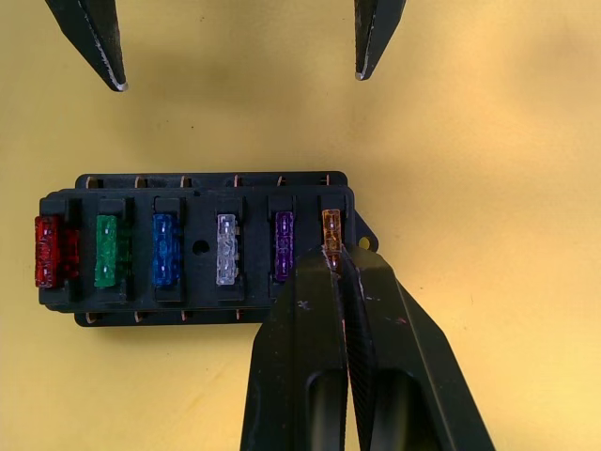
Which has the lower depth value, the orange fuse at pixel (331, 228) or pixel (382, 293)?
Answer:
It looks like pixel (382, 293) is nearer.
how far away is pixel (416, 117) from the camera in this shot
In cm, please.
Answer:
Maybe 12.9 cm.
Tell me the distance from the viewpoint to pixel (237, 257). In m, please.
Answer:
Looks like 0.098 m.
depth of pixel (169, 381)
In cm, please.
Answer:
Its depth is about 12.0 cm.
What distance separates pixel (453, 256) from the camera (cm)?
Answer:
Pixel (453, 256) sits about 12.6 cm away.
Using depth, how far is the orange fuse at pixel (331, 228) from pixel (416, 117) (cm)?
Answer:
roughly 5.6 cm
